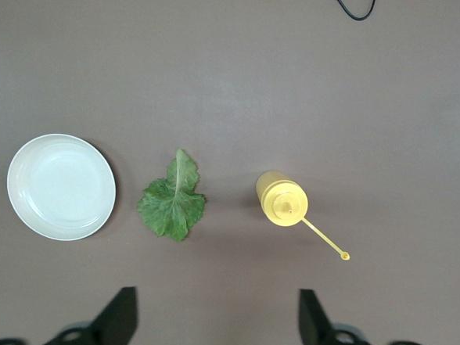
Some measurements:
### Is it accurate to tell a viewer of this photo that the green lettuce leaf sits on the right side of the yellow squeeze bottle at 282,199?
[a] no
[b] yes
[a] no

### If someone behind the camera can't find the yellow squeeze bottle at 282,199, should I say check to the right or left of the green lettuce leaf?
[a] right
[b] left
[a] right

